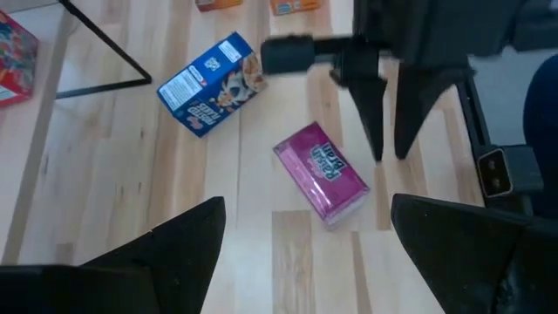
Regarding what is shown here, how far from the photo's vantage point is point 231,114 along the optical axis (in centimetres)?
38.9

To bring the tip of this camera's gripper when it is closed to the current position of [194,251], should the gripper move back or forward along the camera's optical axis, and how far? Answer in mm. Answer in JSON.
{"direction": "back", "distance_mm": 29}

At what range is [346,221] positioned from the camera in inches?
12.59

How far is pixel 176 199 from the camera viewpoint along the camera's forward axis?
1.196 ft

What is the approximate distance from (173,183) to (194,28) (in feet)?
0.842

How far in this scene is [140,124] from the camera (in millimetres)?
410

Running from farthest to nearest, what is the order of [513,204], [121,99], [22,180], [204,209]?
[121,99]
[513,204]
[22,180]
[204,209]

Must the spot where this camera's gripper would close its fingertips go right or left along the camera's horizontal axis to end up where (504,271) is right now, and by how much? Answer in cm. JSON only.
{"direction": "right", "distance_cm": 3.7}

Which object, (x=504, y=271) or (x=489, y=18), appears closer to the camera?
(x=504, y=271)

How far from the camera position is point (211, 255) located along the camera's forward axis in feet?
0.301

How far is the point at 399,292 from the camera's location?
11.39 inches

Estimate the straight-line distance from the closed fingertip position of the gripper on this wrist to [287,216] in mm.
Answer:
229

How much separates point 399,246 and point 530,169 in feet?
0.453

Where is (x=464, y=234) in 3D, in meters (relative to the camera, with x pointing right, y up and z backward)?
(0.045, -0.019, -0.070)

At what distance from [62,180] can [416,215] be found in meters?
0.475

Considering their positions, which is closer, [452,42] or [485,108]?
[452,42]

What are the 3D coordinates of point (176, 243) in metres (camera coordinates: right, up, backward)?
(-0.026, -0.021, -0.071)

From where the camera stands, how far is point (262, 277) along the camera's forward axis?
0.317 m

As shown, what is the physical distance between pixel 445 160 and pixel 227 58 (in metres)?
0.277

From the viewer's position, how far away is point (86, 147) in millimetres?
413

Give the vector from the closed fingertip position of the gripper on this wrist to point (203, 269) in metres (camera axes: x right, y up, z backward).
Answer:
(-0.034, -0.014, 0.024)

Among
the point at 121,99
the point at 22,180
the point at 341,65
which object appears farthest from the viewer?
the point at 121,99

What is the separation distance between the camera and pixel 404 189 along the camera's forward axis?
1.047ft

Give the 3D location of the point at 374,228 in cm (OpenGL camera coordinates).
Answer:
(10.3, -7.7, -31.2)

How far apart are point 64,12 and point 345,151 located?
1.118 feet

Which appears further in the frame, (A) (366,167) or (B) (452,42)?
(A) (366,167)

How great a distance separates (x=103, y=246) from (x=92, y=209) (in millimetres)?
54
